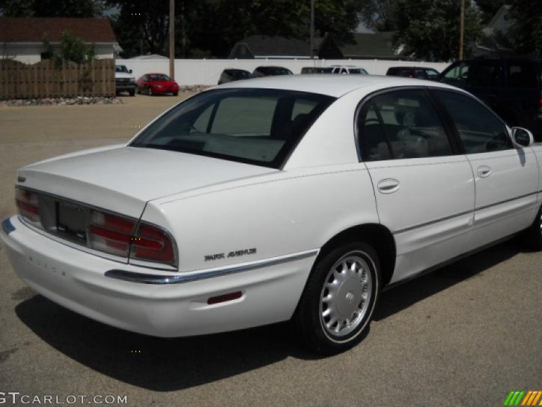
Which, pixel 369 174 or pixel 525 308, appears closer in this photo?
pixel 369 174

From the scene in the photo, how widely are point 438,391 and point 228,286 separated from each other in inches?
50.3

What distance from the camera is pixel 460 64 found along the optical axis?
1354cm

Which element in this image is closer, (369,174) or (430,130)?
(369,174)

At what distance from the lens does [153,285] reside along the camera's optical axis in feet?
10.6

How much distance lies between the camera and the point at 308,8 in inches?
2955

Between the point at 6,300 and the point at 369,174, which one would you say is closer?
the point at 369,174

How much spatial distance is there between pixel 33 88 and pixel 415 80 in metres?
26.4

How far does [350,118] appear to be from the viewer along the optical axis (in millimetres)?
4143

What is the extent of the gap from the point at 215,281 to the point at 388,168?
1.45 meters

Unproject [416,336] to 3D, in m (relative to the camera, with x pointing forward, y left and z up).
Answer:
(4.36, -0.94, -0.85)

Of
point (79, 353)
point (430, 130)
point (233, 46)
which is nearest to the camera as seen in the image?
point (79, 353)

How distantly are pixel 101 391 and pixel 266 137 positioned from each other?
1.79 meters

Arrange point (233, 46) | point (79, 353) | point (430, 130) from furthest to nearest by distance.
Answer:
point (233, 46) > point (430, 130) > point (79, 353)

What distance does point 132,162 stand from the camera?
13.2 feet

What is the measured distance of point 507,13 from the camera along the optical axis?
57477 millimetres

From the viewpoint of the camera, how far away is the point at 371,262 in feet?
13.6

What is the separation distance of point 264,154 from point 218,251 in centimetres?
81

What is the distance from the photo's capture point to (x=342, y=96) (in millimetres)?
4229

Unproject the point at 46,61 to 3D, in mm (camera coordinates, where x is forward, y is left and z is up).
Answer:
(28909, 9502, 6030)

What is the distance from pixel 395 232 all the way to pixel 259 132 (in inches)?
45.4

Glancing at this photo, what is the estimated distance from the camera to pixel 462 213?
4785mm

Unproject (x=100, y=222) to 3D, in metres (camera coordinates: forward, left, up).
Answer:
(3.50, 0.87, -0.10)
